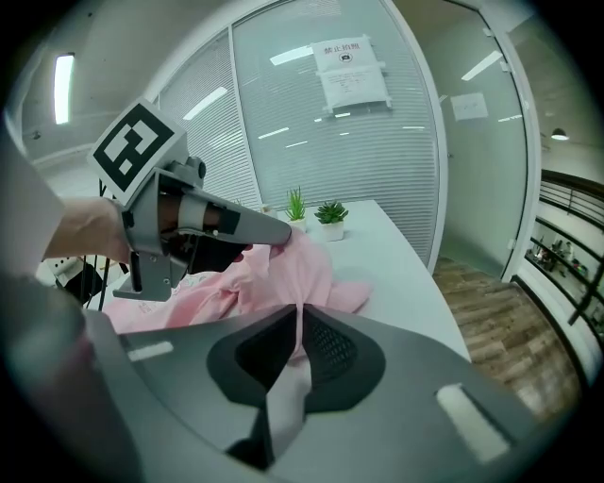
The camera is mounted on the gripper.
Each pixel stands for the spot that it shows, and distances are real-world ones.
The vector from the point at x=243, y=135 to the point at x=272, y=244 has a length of 96.7 cm.
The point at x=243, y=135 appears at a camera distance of 75.8 cm.
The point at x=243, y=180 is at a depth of 89.9 cm.
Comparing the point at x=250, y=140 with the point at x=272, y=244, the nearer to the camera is the point at x=272, y=244.
